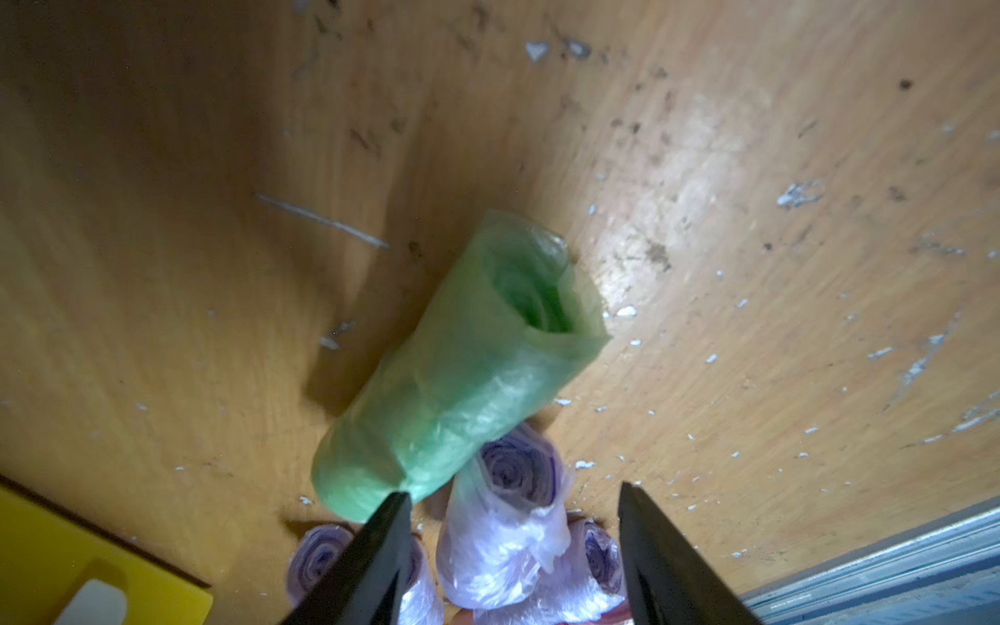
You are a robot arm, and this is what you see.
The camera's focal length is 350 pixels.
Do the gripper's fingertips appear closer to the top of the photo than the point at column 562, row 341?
no

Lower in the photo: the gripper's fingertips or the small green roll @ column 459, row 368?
the gripper's fingertips

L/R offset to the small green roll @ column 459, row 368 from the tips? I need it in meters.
left: 0.011 meters

